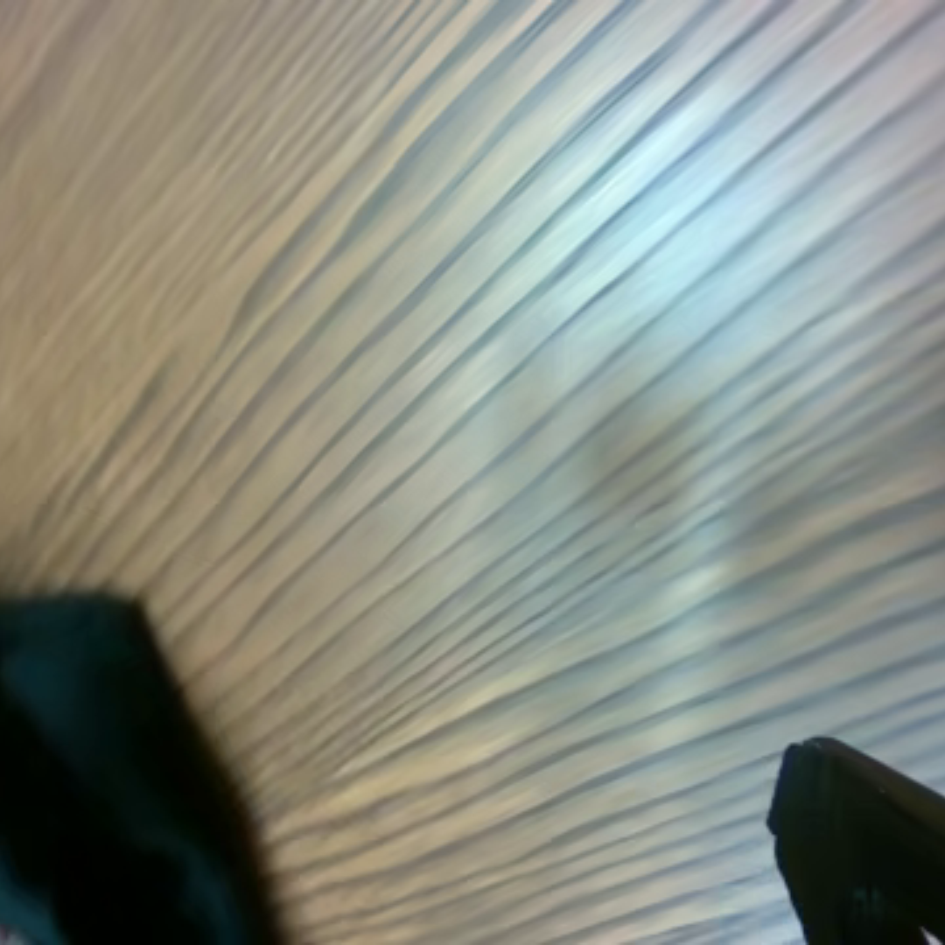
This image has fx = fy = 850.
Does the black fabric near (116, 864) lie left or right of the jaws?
The black fabric near (116, 864) lies to the gripper's left.
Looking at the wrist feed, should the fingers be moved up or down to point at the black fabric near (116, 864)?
To point straight at the black fabric near (116, 864), the robot's hand shifts in its camera picture down.
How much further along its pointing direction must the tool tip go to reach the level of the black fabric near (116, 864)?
Along the gripper's pointing direction, the black fabric near (116, 864) lies ahead of the fingertips by 4.6 in.
